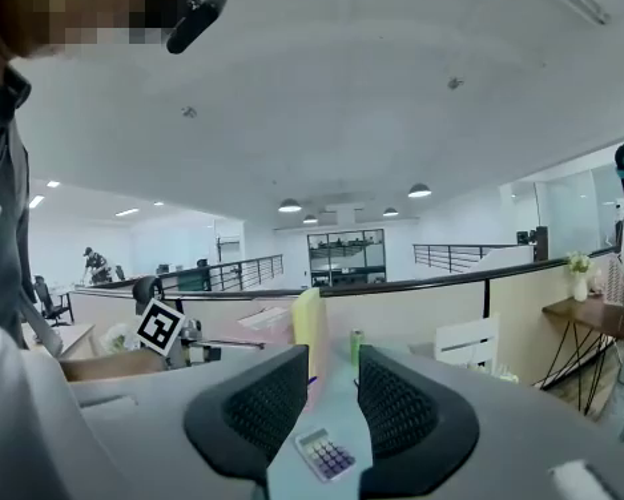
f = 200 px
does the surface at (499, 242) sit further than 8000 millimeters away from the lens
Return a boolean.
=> false
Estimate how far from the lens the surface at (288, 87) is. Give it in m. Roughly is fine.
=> 2.32 meters
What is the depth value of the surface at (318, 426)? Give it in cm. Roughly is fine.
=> 46 centimeters
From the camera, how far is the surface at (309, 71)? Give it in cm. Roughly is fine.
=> 209 centimeters
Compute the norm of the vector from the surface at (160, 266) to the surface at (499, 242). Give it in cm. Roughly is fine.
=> 845 centimeters
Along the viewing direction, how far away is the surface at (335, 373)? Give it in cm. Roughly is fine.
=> 71 centimeters
